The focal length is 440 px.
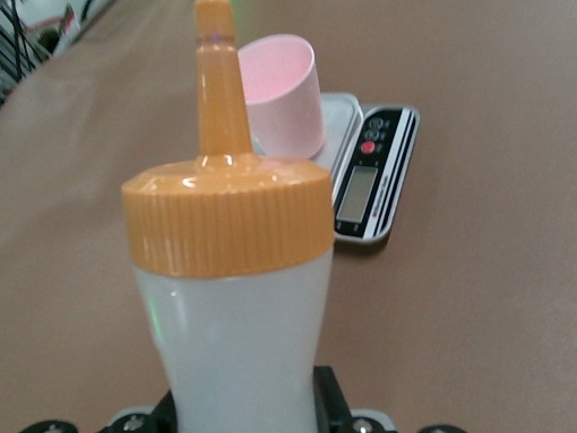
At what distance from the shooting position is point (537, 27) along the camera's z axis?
431mm

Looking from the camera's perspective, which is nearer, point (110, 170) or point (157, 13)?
point (110, 170)

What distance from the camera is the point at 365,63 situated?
485mm

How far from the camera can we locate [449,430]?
109 mm

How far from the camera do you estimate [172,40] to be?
0.66m

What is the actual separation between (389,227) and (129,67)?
0.50 metres

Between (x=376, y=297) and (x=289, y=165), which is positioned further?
(x=376, y=297)

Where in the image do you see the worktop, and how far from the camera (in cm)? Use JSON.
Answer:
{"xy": [515, 330], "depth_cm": 28.6}

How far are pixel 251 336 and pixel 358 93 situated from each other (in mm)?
412

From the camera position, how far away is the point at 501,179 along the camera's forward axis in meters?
0.35

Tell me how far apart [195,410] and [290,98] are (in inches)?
10.00

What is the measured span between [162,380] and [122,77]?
46.9cm

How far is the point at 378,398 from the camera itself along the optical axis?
0.952 ft

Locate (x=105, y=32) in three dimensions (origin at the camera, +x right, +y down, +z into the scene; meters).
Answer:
(-0.311, -0.314, 0.752)

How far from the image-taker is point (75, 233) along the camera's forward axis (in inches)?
19.23

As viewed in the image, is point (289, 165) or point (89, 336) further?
point (89, 336)

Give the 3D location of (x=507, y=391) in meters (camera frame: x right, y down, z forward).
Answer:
(0.137, 0.110, 0.268)

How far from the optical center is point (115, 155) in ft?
1.78
